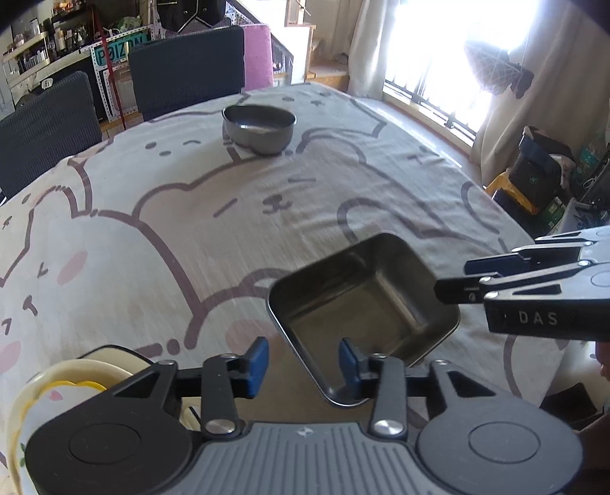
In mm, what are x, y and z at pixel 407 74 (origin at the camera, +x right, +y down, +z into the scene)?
(999, -1968, 2094)

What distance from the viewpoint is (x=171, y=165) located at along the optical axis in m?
0.349

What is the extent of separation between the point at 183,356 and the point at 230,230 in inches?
5.53

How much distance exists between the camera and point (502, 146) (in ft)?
4.856

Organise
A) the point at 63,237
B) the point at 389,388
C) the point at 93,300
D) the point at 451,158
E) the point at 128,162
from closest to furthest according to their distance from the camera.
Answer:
the point at 389,388 < the point at 93,300 < the point at 63,237 < the point at 128,162 < the point at 451,158

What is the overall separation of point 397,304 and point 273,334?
11.0 centimetres

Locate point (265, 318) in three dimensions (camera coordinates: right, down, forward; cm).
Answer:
(-3.3, 3.4, 24.6)

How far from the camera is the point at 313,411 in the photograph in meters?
0.207

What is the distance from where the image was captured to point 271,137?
13.29 inches

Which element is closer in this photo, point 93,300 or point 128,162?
point 93,300

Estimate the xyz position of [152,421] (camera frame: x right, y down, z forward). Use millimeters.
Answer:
(-37, 35, 56)

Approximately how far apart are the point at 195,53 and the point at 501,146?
1.942m

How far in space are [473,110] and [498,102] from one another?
455 millimetres

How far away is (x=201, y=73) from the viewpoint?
717 millimetres

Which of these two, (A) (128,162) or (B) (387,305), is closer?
(B) (387,305)

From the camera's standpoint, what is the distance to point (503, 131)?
1451mm

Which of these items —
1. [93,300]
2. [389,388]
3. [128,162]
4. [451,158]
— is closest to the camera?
[389,388]

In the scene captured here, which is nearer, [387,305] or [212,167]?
[387,305]

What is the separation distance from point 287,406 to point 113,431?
17.3 centimetres

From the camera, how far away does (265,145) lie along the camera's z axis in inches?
13.64

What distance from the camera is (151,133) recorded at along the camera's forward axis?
1.290 ft

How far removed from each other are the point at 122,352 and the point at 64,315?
13.0 centimetres

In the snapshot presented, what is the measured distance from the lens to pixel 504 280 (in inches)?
5.08
